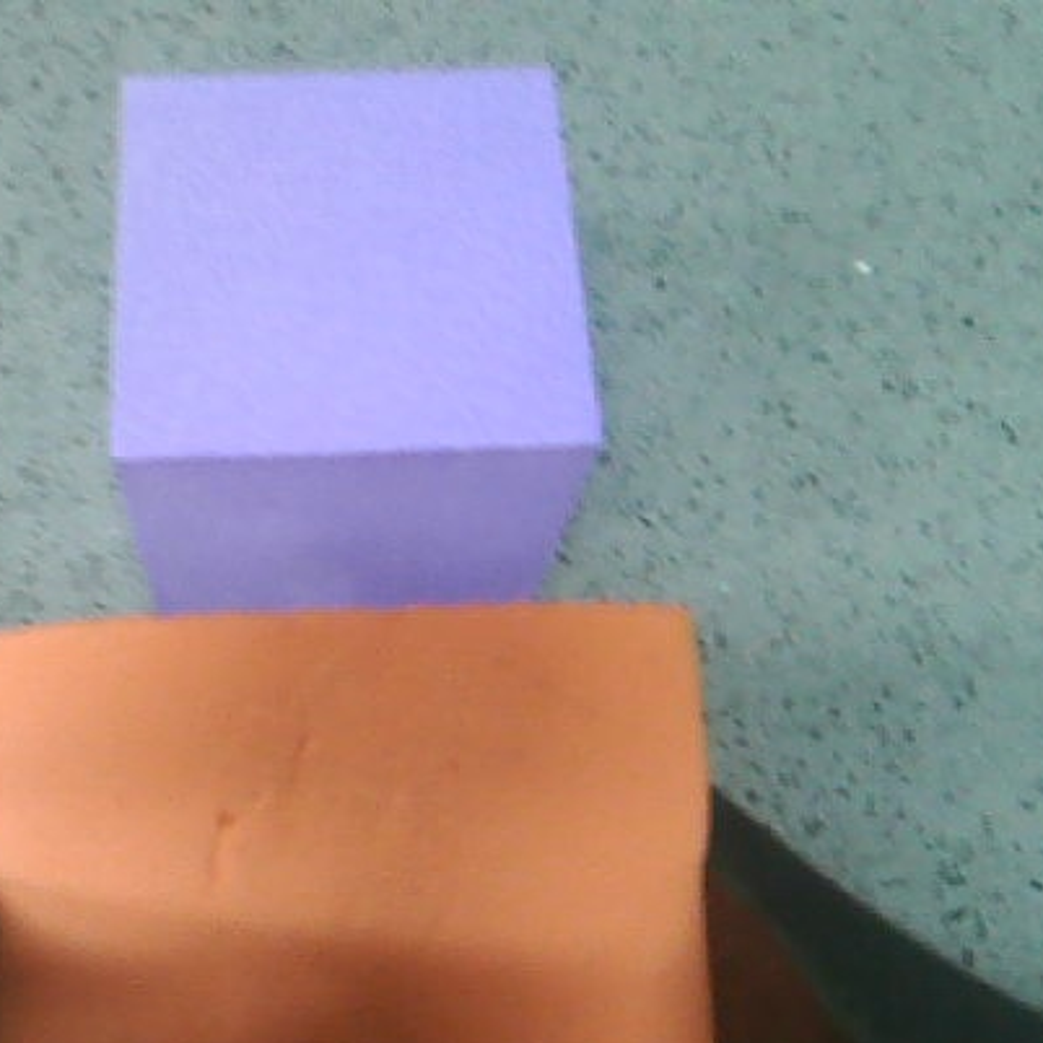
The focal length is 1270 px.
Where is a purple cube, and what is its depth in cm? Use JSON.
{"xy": [354, 421], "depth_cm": 15.4}
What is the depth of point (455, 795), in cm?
9.7
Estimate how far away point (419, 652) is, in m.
0.10
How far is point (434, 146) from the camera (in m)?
0.17
